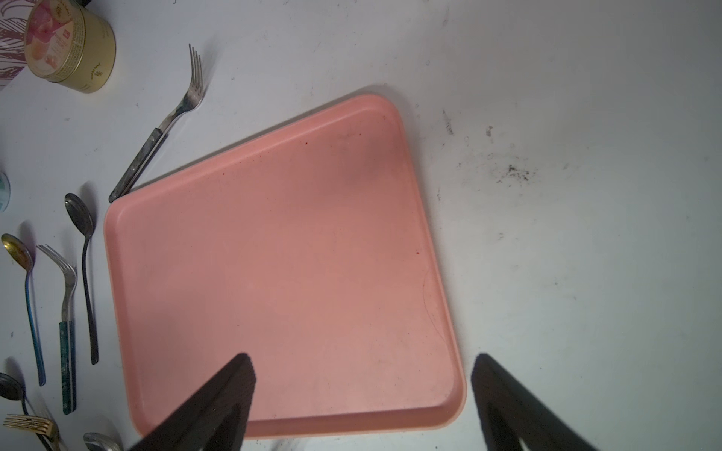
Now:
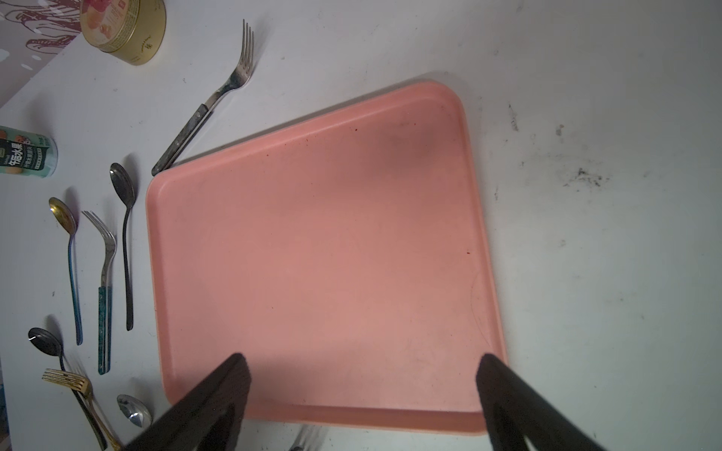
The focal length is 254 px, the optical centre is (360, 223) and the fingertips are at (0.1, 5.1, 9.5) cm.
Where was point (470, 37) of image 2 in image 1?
[404, 50]
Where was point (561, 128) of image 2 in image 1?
[490, 129]
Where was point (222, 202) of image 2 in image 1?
[182, 224]
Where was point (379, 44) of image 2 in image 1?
[322, 61]
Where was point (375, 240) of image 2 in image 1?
[332, 248]
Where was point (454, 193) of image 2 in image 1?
[401, 197]
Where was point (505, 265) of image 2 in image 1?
[452, 261]
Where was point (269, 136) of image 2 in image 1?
[224, 155]
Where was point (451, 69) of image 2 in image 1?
[390, 81]
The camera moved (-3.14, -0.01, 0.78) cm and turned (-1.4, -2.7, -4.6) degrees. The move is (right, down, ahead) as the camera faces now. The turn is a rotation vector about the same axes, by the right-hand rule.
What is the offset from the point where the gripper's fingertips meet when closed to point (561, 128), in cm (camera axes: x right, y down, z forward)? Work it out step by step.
Same point in image 1: (490, 129)
Lens distortion: small
Without the rotation = (490, 129) rotated by (1.4, 2.7, 4.6) degrees = (514, 131)
Shift in x = 514 - 561 = -47 px
Pixels from centre = 514 - 360 = 154 px
Depth = (focal length * move right - pixels from centre * move ahead) / shift = (254 * (-3.14) - 154 * 0.78) / (-47) = (-797.56 - 120.12) / (-47) = -917.68 / (-47) = 19.5 cm
Right of the camera: about 15.5 cm
Down from the camera: about -6.8 cm
Offset = (right, down, depth) - fingertips = (15.5, -6.8, 19.5) - (0.1, 5.1, 9.5) = (15.4, -11.9, 10.0) cm
If I closed now, would that point be between the fingertips? no
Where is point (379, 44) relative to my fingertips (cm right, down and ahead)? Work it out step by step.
Same point in image 1: (322, 61)
Lens distortion: small
Without the rotation = (322, 61) rotated by (1.4, 2.7, 4.6) degrees = (347, 51)
Shift in x = 347 - 379 = -32 px
Pixels from centre = 347 - 360 = -13 px
Depth = (focal length * move right - pixels from centre * move ahead) / shift = (254 * (-3.14) - (-13) * 0.78) / (-32) = (-797.56 - (-10.14)) / (-32) = -787.42 / (-32) = 24.6 cm
Right of the camera: about 1.8 cm
Down from the camera: about -16.2 cm
Offset = (right, down, depth) - fingertips = (1.8, -16.2, 24.6) - (0.1, 5.1, 9.5) = (1.7, -21.3, 15.1) cm
If I closed now, would that point be between the fingertips? no
